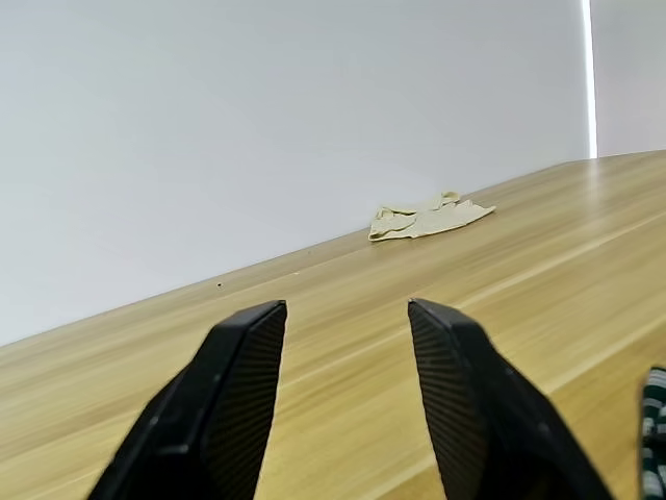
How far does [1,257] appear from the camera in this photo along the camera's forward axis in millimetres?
506

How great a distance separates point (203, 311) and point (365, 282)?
0.793 feet

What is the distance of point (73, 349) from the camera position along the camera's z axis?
0.454m

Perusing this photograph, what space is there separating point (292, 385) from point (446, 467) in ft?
0.629

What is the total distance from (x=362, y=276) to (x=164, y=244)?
0.373 metres

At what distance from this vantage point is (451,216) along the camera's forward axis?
599 millimetres

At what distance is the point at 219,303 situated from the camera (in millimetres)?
478

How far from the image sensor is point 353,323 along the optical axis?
32.4cm

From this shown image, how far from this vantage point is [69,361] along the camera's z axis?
40.7cm

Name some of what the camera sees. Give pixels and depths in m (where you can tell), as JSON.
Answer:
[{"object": "crumpled beige cloth", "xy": [427, 219], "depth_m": 0.612}, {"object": "white wall", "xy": [260, 125]}]

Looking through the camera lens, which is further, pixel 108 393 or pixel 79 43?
pixel 79 43

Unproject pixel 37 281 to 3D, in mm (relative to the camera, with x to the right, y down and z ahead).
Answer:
(-510, 15, 532)

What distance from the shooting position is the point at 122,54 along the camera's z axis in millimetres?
484

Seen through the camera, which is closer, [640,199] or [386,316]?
[386,316]

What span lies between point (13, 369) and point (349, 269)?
0.497 meters

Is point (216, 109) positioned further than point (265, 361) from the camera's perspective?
Yes

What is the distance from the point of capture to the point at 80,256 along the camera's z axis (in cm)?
54.1

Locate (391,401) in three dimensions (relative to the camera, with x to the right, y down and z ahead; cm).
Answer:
(3.5, 8.5, 20.7)
